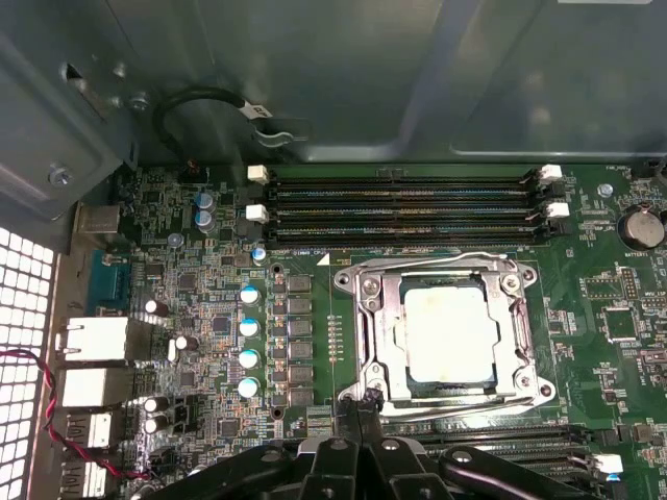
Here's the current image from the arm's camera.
The distance from the camera to the spot at pixel (375, 246) comes out to 0.210 meters.
The distance from the camera to the spot at pixel (319, 145) comes out to 0.212 meters.
The distance from the camera to the spot at pixel (280, 59) comes out to 0.151 meters.
The distance from the camera to the spot at pixel (513, 115) comes out to 0.187 meters.
The distance from the camera to the spot at pixel (480, 176) comes out to 0.222 meters.
